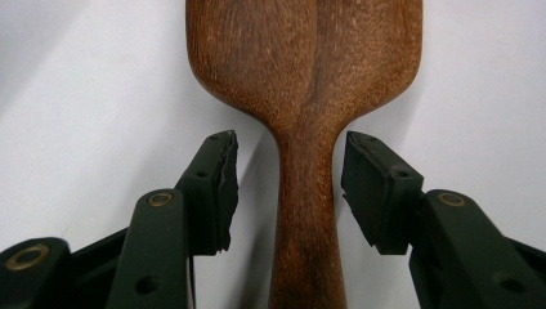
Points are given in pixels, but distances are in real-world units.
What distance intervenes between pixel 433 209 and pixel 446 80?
88 millimetres

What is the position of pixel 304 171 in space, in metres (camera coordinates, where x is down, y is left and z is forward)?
(0.005, -0.010, 0.089)

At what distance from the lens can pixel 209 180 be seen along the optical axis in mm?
72

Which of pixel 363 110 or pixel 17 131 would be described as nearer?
pixel 363 110

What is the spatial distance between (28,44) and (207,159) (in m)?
0.119

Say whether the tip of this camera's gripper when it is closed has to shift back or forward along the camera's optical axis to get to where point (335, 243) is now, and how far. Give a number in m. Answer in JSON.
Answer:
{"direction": "back", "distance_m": 0.023}

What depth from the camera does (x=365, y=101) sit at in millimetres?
91

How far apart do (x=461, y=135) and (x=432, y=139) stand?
0.014 meters

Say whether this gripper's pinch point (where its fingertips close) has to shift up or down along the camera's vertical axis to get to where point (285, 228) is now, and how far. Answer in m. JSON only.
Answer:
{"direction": "down", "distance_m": 0.021}

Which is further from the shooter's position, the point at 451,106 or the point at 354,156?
the point at 451,106

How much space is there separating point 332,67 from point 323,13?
17 millimetres

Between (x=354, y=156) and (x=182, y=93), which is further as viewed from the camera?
(x=182, y=93)

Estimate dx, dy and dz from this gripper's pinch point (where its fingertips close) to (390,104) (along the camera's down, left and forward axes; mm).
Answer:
(-24, -43, 13)

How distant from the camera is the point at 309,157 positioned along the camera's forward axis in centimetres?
8.9

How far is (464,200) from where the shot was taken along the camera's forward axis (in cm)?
6.9

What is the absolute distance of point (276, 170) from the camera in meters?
0.119

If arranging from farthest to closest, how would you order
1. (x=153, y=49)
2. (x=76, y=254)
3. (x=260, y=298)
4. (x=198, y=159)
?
(x=153, y=49) → (x=260, y=298) → (x=198, y=159) → (x=76, y=254)

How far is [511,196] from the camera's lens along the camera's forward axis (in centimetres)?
11.7

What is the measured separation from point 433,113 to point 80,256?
0.137m

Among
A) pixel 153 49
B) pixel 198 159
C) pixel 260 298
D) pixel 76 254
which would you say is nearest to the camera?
pixel 76 254

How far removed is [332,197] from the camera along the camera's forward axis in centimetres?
9.2

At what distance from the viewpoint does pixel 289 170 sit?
9.0 centimetres

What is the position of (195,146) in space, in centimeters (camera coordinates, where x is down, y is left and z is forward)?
(-0.4, 3.4, 12.1)

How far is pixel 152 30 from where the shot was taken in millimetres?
132

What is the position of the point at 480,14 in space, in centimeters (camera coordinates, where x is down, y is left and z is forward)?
(-6.8, -10.1, 13.5)

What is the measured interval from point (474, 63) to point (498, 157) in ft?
0.148

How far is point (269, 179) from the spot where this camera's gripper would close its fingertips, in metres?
0.015
